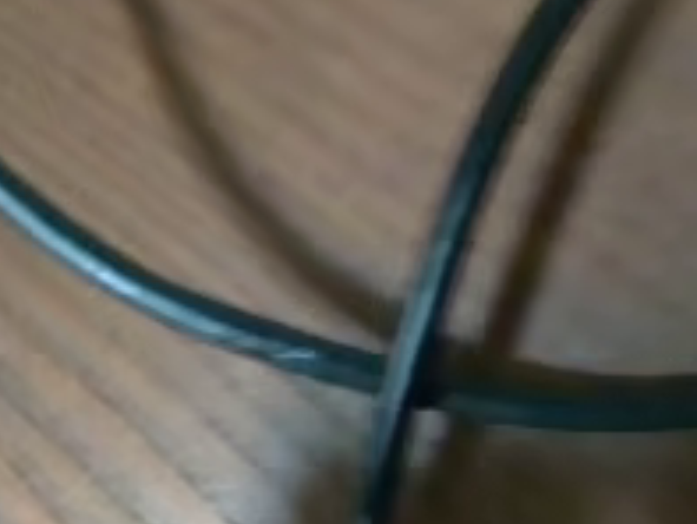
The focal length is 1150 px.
[request] Which has the larger depth value, the spot at pixel (37, 369) or the spot at pixel (550, 150)? Reply in plain English.
[reply] The spot at pixel (37, 369) lies farther out.
[request] The spot at pixel (313, 408) — depth? Reply in plain English.
[reply] Depth: 5.2 inches.
[request] Tell me how far into the scene the spot at pixel (610, 76) sits, measured from the camera. Reply in plain English.
[reply] Around 4.8 inches.
[request] From the camera, how far is the spot at pixel (309, 164)? Reply in plain English.
[reply] Roughly 5.4 inches.
[request] Is the spot at pixel (390, 493) at less than 2.2 inches from the camera? Return a boolean.
[reply] false
[request] Work out how far the spot at pixel (677, 182) is from the camera's viewpoint. Reply in plain English.
[reply] Looks like 4.7 inches.
